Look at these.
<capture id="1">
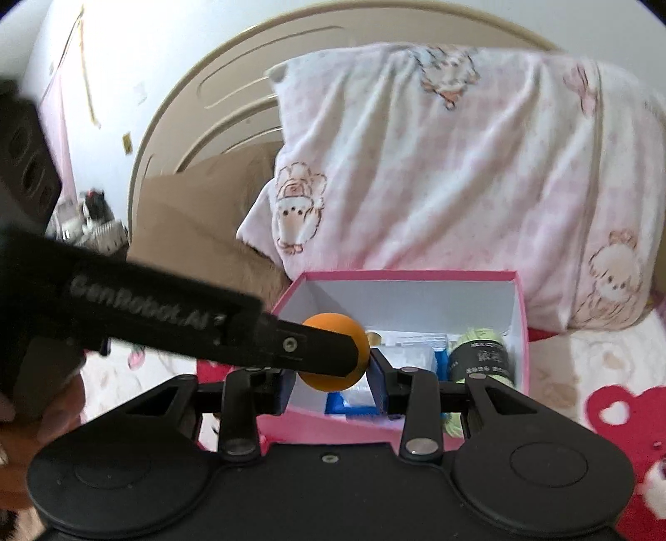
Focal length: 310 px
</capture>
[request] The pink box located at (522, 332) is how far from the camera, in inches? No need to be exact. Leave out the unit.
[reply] 10
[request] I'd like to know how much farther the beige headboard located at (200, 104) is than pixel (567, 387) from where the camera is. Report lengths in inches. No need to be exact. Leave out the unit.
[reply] 15
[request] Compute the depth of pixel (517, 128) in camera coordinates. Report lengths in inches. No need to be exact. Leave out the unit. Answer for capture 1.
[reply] 13
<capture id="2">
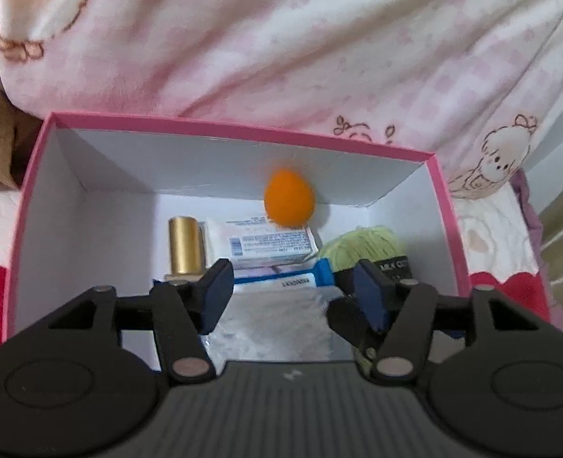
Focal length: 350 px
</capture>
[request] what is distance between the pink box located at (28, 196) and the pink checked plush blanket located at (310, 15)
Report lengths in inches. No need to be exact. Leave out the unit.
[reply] 9
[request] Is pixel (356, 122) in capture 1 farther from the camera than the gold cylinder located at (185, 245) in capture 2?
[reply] yep
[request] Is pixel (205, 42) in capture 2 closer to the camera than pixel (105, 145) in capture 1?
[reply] yep
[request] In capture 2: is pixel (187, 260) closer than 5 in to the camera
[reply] nope
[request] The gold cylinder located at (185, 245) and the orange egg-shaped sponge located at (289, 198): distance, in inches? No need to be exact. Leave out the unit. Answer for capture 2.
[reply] 4
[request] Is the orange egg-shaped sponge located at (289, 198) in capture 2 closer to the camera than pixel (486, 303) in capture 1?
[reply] yep
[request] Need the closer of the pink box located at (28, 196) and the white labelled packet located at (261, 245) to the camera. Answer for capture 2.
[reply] pink box
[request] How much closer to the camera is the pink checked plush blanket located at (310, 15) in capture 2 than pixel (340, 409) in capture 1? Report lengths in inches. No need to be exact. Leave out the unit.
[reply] 4
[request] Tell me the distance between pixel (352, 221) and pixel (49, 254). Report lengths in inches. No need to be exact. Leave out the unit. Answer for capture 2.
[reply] 11
